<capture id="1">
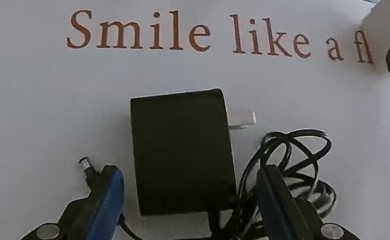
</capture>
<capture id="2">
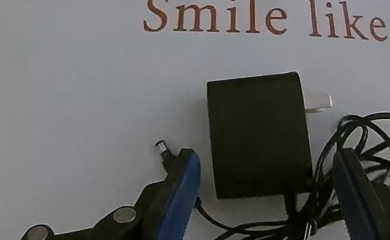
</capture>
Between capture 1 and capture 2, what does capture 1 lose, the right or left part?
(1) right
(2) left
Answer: 2
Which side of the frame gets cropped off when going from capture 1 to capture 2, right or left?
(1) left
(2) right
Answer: 2
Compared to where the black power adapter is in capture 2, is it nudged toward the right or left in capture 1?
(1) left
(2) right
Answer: 1
